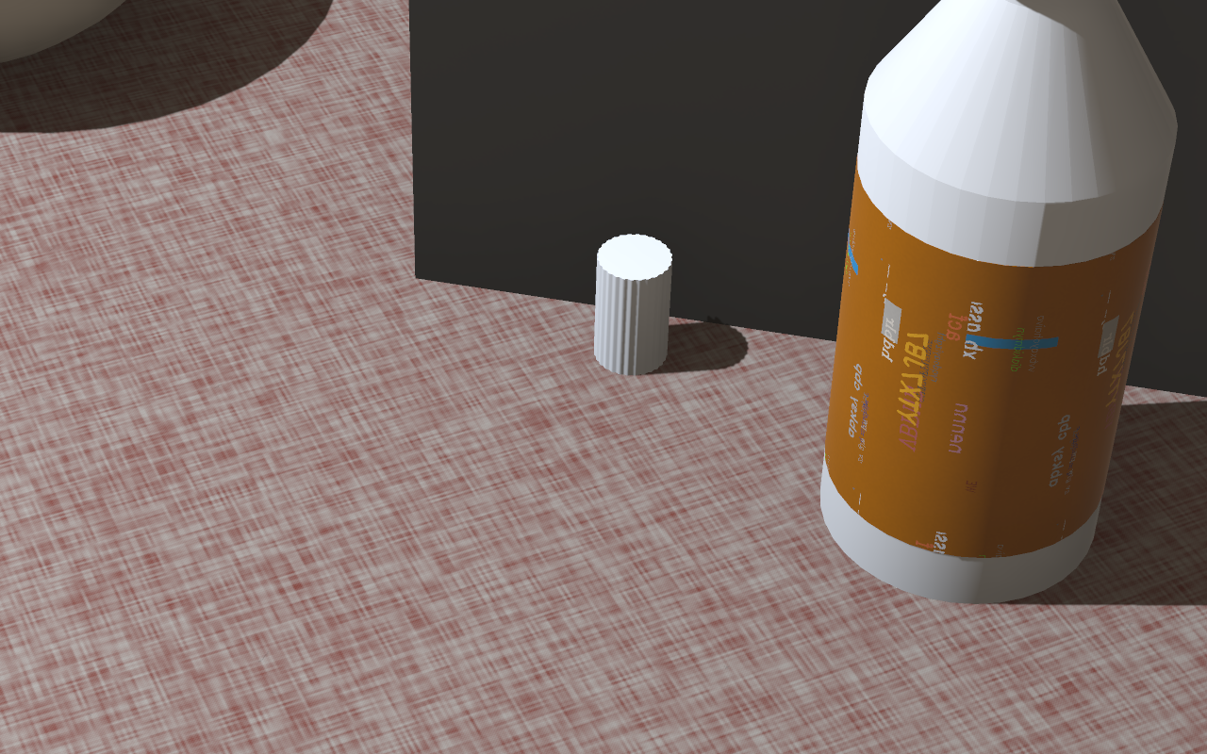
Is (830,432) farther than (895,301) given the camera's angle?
Yes

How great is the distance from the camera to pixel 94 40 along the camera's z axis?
77.9 centimetres

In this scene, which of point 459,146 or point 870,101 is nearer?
point 870,101

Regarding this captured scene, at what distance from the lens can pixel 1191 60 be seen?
1.995 ft

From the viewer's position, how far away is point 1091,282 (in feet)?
1.81

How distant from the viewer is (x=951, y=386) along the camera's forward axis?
57.1 cm

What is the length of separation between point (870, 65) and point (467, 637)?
6.53 inches

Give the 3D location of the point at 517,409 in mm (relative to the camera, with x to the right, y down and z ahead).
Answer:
(-22, 8, 659)

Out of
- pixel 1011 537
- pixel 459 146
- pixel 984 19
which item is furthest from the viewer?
pixel 459 146

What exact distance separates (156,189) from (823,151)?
0.19 m

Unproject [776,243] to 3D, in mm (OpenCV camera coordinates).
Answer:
(44, -34, 666)

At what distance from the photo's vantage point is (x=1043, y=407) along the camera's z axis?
0.57 m

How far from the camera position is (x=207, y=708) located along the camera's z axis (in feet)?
1.90

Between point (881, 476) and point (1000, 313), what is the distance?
0.06 meters

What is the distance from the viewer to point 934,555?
1.979 ft

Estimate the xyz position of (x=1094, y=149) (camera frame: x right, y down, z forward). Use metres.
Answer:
(0.100, -0.046, 0.536)

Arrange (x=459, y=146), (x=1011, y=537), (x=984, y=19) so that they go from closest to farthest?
1. (x=984, y=19)
2. (x=1011, y=537)
3. (x=459, y=146)

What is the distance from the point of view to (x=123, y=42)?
0.78 m

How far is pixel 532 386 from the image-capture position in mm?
665

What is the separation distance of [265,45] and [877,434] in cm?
27.1

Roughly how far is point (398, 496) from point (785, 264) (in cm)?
11.7

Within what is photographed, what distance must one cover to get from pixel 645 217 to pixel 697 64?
0.05 meters
